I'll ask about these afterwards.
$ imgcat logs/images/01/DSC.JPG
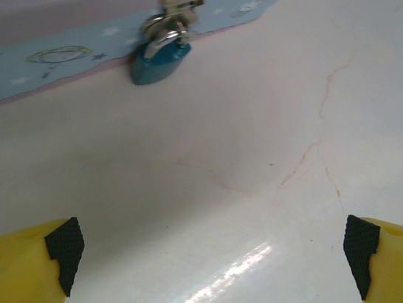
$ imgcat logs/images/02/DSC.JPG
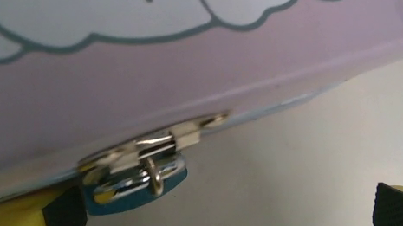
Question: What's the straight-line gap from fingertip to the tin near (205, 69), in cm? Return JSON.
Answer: {"estimate_cm": 6}

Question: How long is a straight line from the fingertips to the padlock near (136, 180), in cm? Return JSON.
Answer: {"estimate_cm": 3}

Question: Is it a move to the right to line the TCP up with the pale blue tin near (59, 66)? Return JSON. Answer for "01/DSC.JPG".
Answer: {"estimate": false}

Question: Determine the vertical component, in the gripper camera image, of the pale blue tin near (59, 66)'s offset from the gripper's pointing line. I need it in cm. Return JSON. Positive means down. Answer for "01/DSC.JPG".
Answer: {"down_cm": -4}

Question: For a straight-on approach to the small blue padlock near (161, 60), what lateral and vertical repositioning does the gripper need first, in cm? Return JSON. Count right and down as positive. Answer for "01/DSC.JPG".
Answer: {"right_cm": -2, "down_cm": -4}

